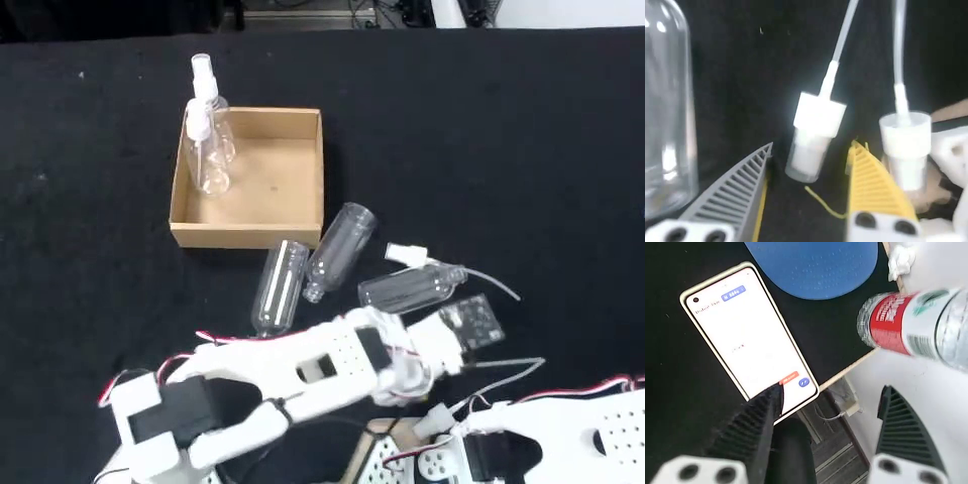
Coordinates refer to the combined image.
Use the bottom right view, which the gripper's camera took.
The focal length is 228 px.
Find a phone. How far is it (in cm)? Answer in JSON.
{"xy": [746, 338], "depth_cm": 23.5}
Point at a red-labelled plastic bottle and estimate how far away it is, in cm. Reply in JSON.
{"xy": [912, 325], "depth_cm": 19.0}
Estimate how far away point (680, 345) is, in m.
0.220
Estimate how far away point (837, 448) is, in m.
1.289
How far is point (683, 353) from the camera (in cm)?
22.3
